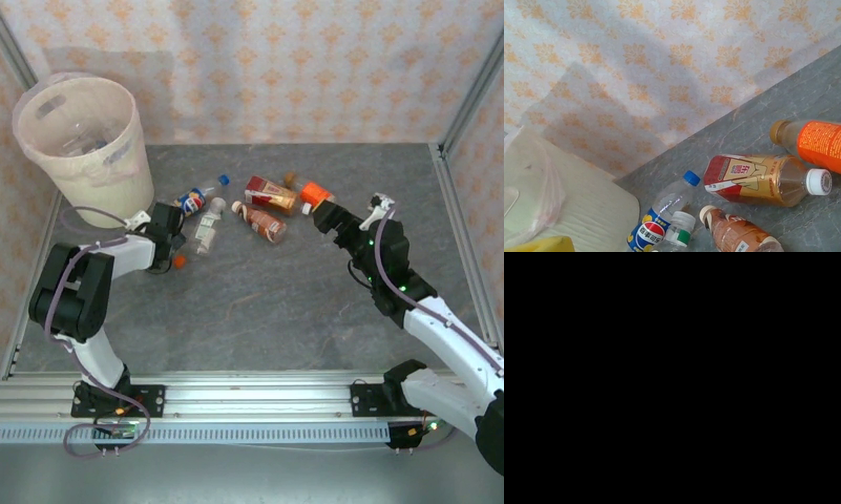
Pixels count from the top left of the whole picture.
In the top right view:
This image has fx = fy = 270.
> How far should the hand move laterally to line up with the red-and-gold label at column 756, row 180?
0.062 m to the right
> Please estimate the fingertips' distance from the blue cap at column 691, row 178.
about 0.398 m
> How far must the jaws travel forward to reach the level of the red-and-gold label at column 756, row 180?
about 0.221 m
